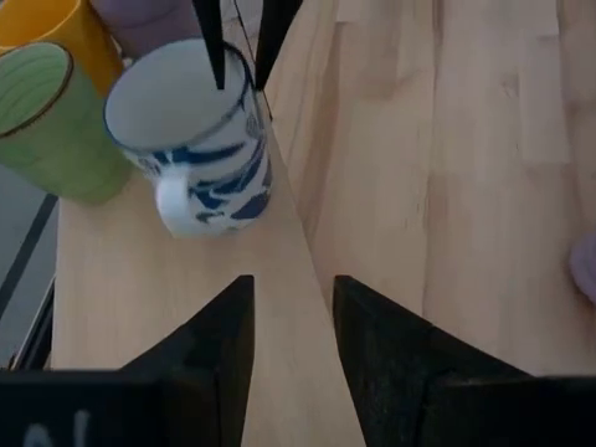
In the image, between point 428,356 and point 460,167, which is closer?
point 428,356

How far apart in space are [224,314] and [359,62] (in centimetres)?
53.3

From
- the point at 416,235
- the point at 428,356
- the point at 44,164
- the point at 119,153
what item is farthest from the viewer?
the point at 416,235

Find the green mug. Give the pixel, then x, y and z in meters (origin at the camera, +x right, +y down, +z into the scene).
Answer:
[37, 118], at (-0.157, -0.064, 0.230)

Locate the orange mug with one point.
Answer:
[50, 25]

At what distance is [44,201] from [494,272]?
1630 mm

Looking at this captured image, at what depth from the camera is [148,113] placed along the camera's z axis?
0.228 m

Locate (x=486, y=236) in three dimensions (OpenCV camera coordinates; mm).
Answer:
(185, 13, 413)

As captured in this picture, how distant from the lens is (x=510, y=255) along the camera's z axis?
0.401 m

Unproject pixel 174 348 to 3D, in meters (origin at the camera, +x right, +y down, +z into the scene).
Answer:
(-0.021, 0.021, 0.065)

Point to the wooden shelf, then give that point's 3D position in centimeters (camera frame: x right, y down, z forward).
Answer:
[138, 298], at (-11.2, 5.3, 27.3)

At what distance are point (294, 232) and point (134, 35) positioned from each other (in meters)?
0.202

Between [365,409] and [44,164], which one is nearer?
[365,409]

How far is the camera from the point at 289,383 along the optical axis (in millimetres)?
235

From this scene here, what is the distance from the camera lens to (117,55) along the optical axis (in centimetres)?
35.1

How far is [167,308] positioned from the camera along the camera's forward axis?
26.7 cm

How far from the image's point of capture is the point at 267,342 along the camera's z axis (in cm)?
24.9

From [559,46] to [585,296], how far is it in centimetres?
31.0

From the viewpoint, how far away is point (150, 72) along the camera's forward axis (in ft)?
0.767

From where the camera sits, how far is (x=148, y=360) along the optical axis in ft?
0.200
